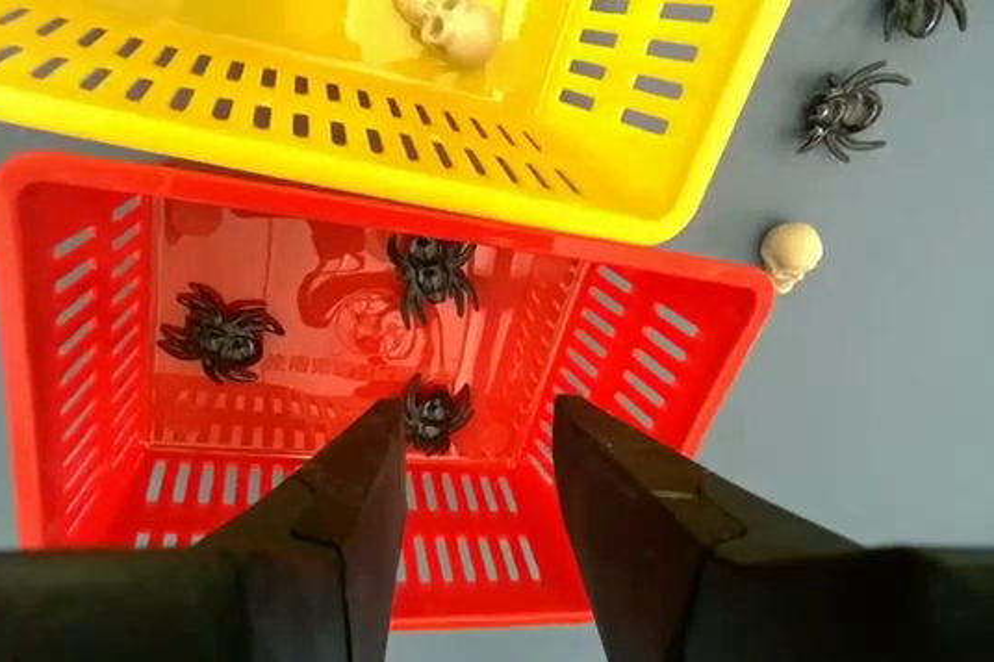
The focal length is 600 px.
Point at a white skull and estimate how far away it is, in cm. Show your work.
Location: (794, 249)
Endpoints: (769, 231), (808, 274)
Size in pixels = sqrt((808 - 769)**2 + (274 - 231)**2) = 58 px
Physical size ~ 1.8 cm
Distance = focal length * physical size / size in pixels = 600 * 1.8 / 58 = 18.6 cm
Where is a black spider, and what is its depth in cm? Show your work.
Location: (217, 340)
Endpoints: (201, 362), (239, 300)
Size in pixels = sqrt((239 - 201)**2 + (362 - 300)**2) = 73 px
Physical size ~ 2.1 cm
Distance = focal length * physical size / size in pixels = 600 * 2.1 / 73 = 17.3 cm
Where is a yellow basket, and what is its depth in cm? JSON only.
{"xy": [562, 140], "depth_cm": 14.8}
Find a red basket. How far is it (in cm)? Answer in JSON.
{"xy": [154, 447], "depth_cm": 18.3}
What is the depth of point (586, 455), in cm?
8.7
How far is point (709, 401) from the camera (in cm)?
14.5
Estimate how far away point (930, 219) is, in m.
0.205
